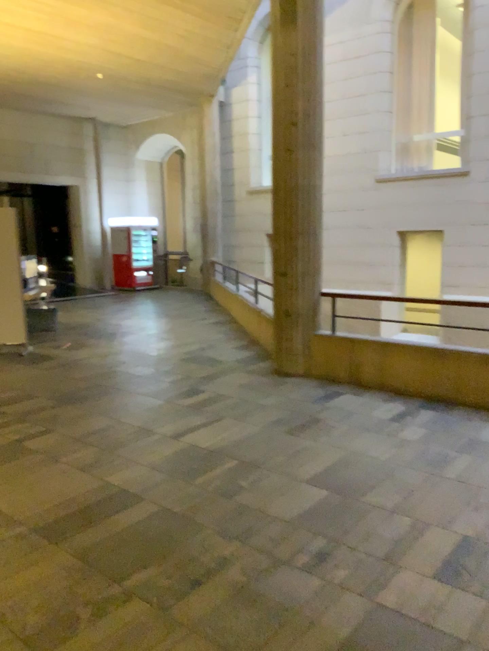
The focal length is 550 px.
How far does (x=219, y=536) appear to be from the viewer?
9.22 feet

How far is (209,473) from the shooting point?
3557 mm

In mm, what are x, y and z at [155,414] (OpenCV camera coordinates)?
(-754, 825, 4668)

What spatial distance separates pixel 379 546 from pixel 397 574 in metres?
0.23

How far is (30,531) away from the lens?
2.87m

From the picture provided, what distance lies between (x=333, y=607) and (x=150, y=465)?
1751 millimetres

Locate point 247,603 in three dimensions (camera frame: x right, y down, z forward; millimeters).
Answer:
(15, 1204, 2305)

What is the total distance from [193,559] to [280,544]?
44 centimetres

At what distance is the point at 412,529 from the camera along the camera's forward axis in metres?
2.84

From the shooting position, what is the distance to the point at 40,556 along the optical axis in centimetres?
263

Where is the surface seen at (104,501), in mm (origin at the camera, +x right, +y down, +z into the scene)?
(-815, 1072, 3195)

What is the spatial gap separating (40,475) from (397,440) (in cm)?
251

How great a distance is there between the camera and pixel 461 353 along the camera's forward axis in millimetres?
4875

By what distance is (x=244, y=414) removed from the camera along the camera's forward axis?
15.3ft

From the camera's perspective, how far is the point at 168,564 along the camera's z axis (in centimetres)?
257

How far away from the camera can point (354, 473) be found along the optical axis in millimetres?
3512
